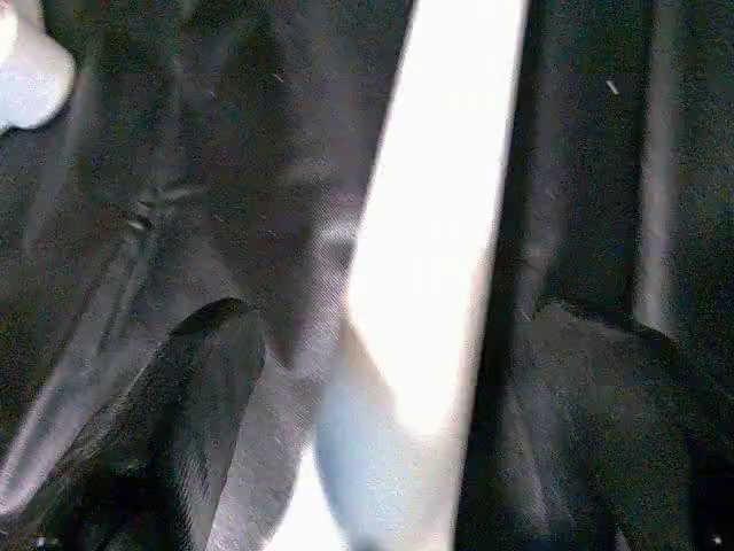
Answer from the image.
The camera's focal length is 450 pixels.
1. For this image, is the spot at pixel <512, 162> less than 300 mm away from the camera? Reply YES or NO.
YES
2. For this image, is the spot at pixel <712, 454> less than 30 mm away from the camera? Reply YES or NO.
NO
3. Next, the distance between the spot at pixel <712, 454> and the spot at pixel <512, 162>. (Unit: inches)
roughly 4.1 in
